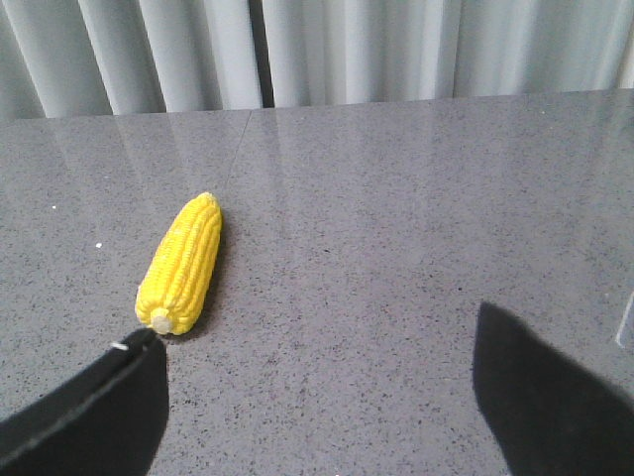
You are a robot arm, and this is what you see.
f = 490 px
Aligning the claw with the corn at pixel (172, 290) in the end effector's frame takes 11.0 cm to the left and 10.2 cm down.
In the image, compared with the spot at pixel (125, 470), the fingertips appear higher.
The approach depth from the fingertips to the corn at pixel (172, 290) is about 22.7 cm.
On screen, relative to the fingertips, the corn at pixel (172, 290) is higher.
